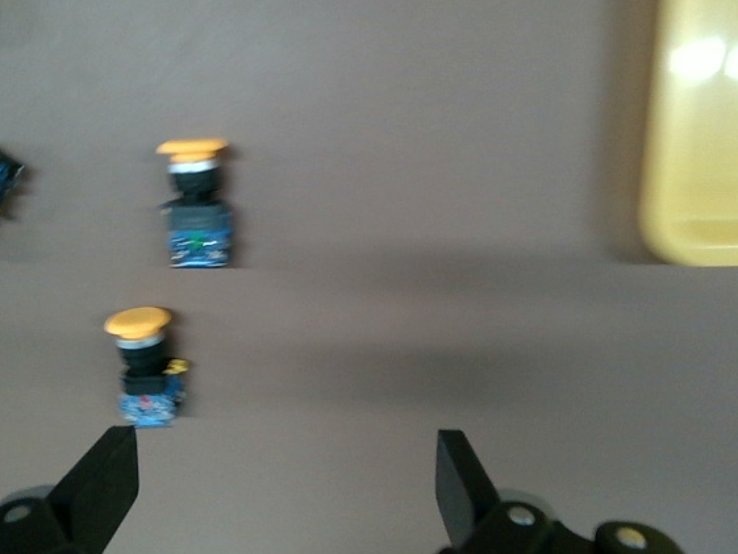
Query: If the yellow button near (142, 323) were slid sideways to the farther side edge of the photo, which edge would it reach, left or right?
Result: right
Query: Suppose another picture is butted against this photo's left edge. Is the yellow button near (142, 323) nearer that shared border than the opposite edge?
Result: yes
